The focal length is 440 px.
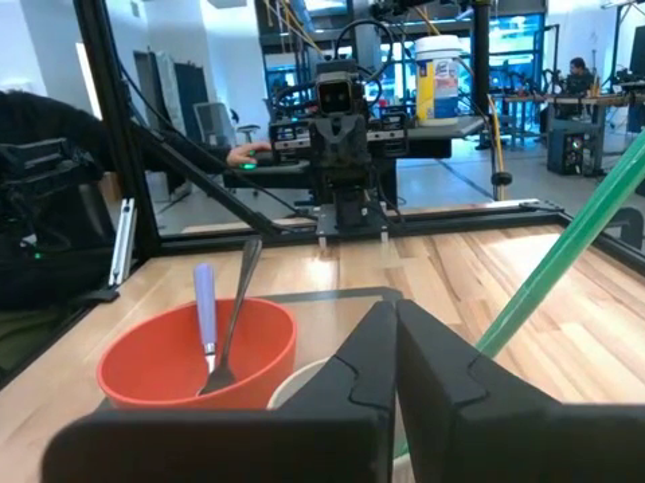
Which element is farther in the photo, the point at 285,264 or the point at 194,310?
the point at 285,264

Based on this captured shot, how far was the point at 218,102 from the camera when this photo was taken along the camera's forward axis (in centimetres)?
512.1

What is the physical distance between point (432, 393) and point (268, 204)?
1.075 meters

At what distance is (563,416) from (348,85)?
572mm

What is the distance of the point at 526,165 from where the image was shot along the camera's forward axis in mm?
4948

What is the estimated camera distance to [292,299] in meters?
0.565

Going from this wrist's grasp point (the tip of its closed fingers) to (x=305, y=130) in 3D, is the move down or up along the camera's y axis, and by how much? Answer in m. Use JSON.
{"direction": "up", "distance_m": 0.170}

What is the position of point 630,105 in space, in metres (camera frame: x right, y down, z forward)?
(3.157, -1.395, 4.208)

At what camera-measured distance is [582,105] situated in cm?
454.5

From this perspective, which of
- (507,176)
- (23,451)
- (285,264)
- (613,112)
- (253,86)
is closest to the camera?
(23,451)

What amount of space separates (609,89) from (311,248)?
16.644ft

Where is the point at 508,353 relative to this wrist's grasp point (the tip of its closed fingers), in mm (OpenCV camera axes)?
(160, 88, 295)

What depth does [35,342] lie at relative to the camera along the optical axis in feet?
1.810

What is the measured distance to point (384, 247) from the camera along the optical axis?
0.712 meters

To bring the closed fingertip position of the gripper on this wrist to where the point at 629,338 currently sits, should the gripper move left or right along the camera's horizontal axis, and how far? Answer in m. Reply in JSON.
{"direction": "right", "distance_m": 0.282}

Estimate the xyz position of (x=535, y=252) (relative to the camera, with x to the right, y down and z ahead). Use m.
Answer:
(0.316, 0.017, 0.622)

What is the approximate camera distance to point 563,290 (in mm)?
507

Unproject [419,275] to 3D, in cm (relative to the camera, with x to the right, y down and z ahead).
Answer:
(13.5, 4.7, 59.0)

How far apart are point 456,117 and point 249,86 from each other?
15.051 feet

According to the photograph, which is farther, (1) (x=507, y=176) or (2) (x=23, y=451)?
(1) (x=507, y=176)

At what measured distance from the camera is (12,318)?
1.969 ft

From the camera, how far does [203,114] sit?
203.29 inches

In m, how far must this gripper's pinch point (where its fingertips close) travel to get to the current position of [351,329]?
0.380

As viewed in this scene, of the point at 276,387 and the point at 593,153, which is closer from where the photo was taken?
the point at 276,387

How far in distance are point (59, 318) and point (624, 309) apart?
0.691 meters

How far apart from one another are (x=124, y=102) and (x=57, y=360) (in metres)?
0.417

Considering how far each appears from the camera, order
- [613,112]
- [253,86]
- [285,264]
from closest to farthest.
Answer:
[285,264]
[613,112]
[253,86]
